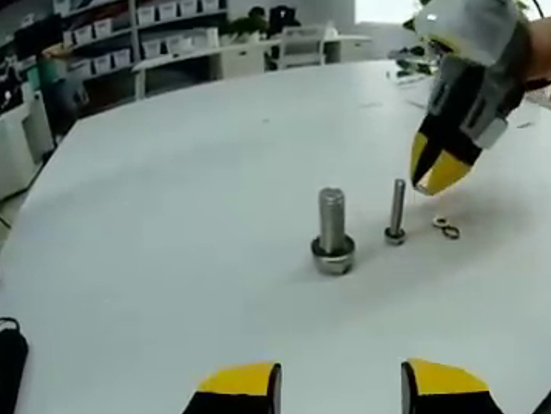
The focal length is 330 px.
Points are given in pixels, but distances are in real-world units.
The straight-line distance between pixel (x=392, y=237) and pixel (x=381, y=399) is 15.2 cm.
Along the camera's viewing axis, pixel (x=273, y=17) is 359.3 cm out.
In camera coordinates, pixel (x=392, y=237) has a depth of 27.8 cm.
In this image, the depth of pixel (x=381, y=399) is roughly 16.3 cm.
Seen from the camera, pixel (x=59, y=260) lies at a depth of 31.9 cm.
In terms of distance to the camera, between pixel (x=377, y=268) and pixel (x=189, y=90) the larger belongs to pixel (x=189, y=90).
